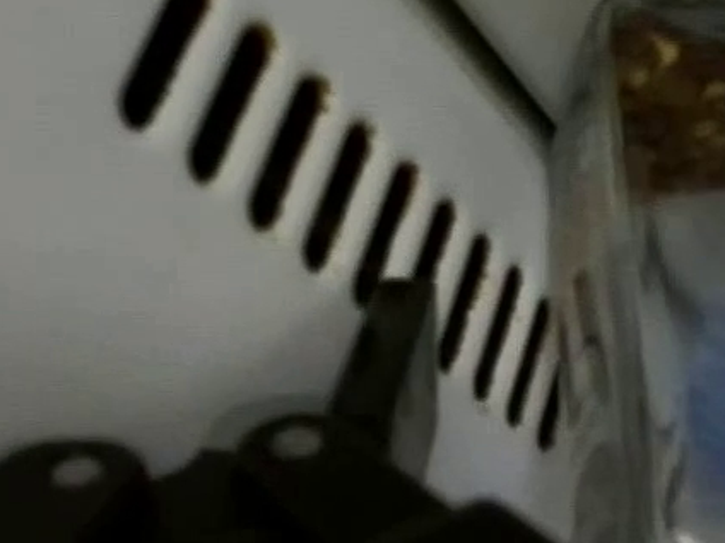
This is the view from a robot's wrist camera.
3D dist the spot at pixel column 103, row 378 to the spot at pixel column 233, row 212: 2.4 cm
depth to the spot at pixel column 4, row 113: 11.7 cm
estimated depth of the spot at pixel column 233, row 212: 13.8 cm
the spot at pixel column 89, row 46 distance from lens: 12.5 cm
the spot at pixel column 103, row 378 camera range: 12.3 cm
